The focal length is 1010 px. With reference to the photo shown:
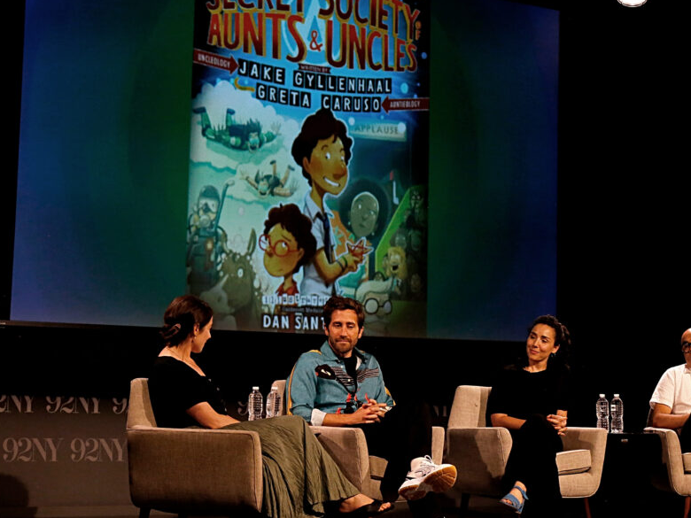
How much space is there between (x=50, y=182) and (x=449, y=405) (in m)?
2.93

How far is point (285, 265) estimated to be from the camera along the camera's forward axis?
624 centimetres

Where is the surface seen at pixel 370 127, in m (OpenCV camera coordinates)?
(0.16, -0.85, 6.50)

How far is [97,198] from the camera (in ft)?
19.0

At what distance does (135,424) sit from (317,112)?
2866 mm

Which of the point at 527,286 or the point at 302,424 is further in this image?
the point at 527,286

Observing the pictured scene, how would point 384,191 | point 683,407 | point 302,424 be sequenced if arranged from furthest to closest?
point 384,191, point 683,407, point 302,424

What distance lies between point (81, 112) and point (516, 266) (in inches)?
118

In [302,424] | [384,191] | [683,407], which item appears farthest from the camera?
[384,191]

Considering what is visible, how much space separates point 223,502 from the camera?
3628 mm

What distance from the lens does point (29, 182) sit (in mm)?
5636

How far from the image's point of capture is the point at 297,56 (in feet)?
20.9

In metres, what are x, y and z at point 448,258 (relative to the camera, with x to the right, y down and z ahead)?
(0.69, -0.01, 6.65)

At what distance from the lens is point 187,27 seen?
609cm

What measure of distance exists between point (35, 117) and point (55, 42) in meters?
0.45

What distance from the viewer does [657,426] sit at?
531 cm

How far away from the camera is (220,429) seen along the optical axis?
3.68 meters

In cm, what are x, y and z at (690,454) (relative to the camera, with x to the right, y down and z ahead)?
(176, 100, 505)

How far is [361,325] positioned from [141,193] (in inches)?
76.7

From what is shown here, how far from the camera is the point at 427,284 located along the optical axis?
21.6ft

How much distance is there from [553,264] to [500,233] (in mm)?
464

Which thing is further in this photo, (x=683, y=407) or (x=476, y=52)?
(x=476, y=52)

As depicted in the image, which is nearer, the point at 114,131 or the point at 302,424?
the point at 302,424
